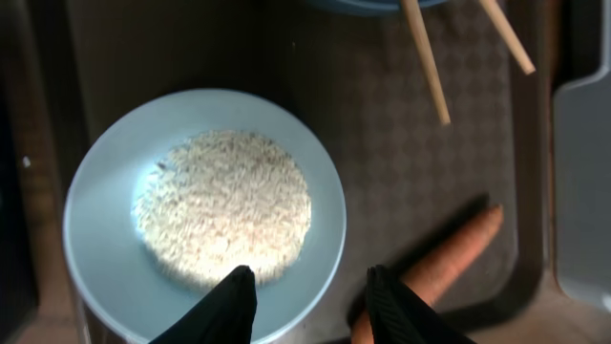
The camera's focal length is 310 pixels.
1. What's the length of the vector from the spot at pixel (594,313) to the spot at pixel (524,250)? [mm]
~100 mm
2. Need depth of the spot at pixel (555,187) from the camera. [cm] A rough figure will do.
I'd estimate 24 cm.
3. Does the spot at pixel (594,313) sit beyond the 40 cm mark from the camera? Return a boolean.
False
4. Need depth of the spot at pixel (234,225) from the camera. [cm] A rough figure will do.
Close to 17 cm.
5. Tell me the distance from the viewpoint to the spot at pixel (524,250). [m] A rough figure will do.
0.23 m or so.
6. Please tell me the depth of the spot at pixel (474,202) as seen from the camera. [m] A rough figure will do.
Around 0.22 m.
